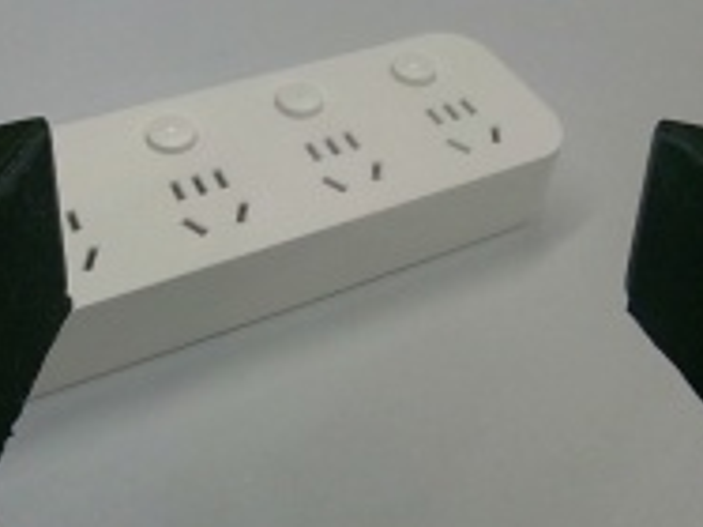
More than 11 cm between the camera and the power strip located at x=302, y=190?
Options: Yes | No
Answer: Yes
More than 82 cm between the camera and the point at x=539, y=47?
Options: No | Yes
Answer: No
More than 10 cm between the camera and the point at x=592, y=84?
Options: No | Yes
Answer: Yes
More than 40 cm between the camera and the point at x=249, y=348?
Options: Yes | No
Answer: No
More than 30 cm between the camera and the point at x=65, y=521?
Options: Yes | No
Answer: No
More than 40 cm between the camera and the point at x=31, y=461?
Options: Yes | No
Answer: No
